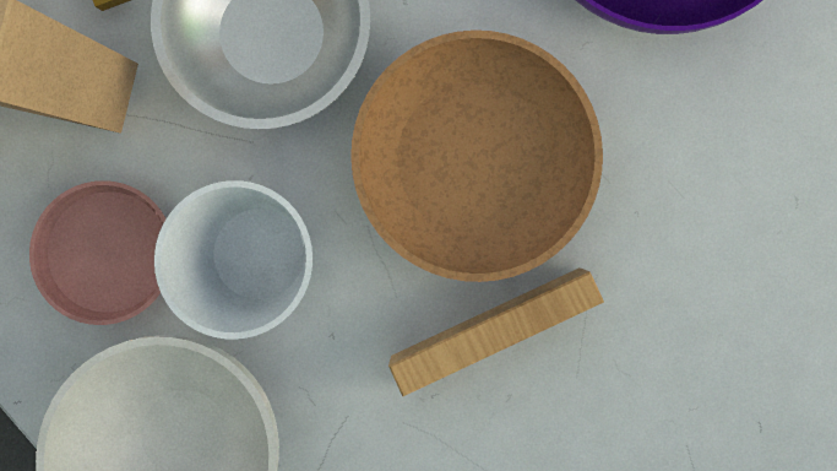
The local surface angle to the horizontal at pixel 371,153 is 53 deg.
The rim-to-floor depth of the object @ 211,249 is 4.2 centimetres.
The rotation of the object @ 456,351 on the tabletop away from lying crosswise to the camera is 25 deg.
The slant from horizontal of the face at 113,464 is 40 deg.
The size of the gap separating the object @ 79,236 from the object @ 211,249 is 1.1 centimetres.
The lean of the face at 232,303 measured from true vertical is 10 deg.
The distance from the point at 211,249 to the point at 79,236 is 5.3 centimetres.
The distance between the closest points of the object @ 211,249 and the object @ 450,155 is 2.2 centimetres.
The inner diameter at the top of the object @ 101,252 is 5.2 centimetres.
